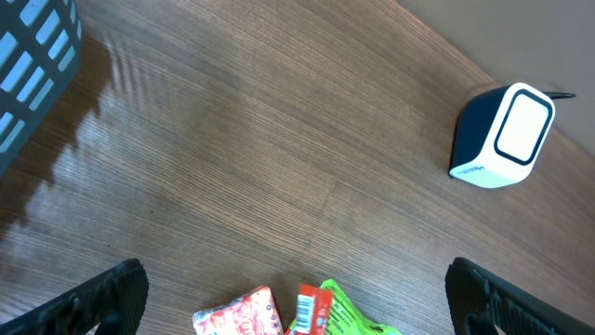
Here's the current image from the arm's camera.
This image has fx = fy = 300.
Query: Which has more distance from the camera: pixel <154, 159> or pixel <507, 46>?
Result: Pixel <507, 46> lies farther out.
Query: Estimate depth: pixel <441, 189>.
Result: It's about 41.5 cm away.
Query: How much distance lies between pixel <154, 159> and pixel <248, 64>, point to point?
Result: Looks like 14.6 cm.
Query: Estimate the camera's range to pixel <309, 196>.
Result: It's roughly 34.5 cm from the lens.
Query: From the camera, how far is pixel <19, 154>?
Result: Estimated at 25.8 cm.
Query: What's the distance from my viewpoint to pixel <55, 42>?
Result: It's roughly 23.6 cm from the lens.
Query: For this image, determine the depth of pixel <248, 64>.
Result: Its depth is about 34.2 cm.
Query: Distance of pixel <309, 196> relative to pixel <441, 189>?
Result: About 19.8 cm, straight-line.
